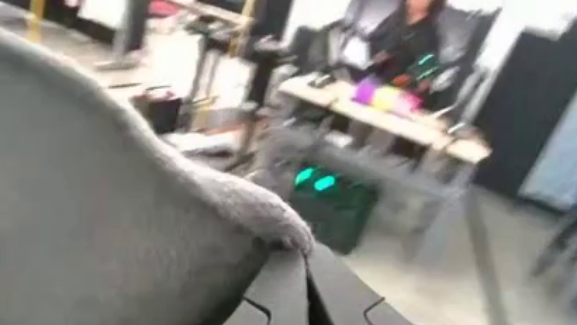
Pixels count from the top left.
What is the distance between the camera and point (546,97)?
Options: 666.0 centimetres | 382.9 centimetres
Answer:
382.9 centimetres
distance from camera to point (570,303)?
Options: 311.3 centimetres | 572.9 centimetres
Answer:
311.3 centimetres
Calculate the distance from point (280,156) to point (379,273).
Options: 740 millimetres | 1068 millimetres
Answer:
1068 millimetres
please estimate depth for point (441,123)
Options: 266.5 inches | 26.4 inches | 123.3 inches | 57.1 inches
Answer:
123.3 inches
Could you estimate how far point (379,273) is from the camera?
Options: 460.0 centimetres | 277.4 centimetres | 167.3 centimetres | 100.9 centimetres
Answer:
277.4 centimetres
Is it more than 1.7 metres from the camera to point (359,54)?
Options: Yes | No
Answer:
Yes
